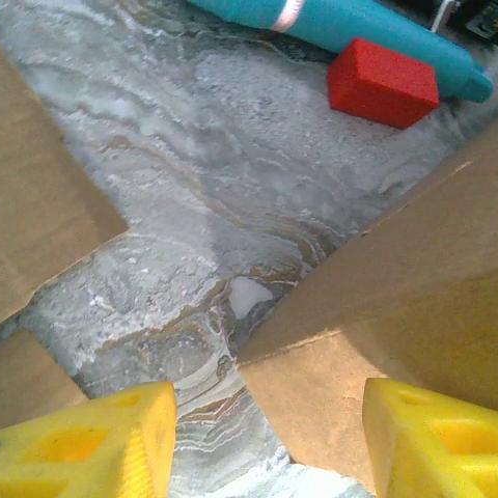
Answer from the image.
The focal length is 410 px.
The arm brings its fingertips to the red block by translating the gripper 6.3 cm to the right, 5.8 cm up and 17.6 cm forward.
